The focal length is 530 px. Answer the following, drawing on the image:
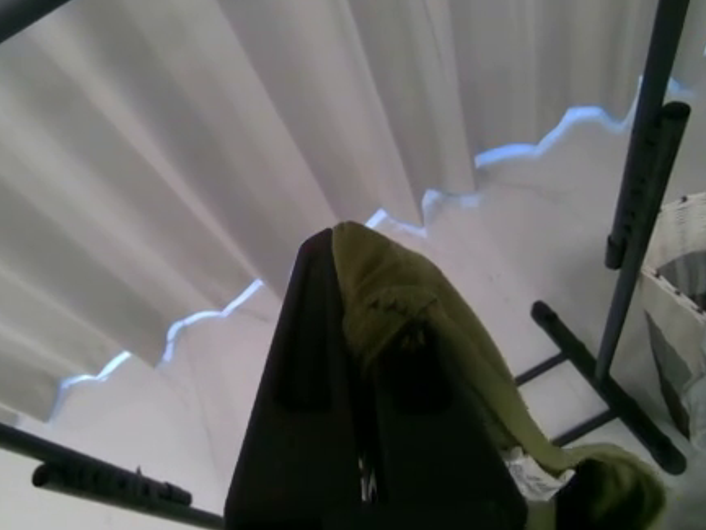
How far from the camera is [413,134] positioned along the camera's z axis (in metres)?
1.254

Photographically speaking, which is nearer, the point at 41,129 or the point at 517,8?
the point at 41,129

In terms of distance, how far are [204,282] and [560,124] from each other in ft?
3.449

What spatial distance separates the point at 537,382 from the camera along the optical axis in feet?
3.833

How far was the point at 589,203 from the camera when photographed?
136.5cm

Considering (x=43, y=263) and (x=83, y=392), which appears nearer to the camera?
(x=43, y=263)

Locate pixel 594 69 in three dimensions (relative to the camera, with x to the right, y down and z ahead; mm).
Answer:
(593, -485, 1360)

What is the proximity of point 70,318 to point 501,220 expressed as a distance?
44.04 inches

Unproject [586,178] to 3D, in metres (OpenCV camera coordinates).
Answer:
(0.591, -0.221, 1.407)

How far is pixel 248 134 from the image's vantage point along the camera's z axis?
111.4cm

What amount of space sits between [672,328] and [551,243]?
542mm

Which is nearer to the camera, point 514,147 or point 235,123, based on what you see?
point 235,123

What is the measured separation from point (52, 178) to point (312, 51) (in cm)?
57.8

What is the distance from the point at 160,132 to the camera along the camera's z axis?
1003 millimetres

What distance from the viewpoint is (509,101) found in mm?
1339

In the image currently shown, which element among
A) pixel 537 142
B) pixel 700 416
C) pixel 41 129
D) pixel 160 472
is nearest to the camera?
pixel 700 416

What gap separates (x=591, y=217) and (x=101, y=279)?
1.213m

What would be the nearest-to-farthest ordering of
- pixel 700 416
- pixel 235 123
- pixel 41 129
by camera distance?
pixel 700 416
pixel 41 129
pixel 235 123

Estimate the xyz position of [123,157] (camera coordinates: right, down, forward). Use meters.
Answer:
(-0.469, -0.220, 1.029)

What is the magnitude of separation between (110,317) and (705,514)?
1310 millimetres

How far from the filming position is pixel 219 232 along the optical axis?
1237mm

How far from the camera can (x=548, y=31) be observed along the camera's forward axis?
3.964ft

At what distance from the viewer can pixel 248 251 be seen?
1.309m
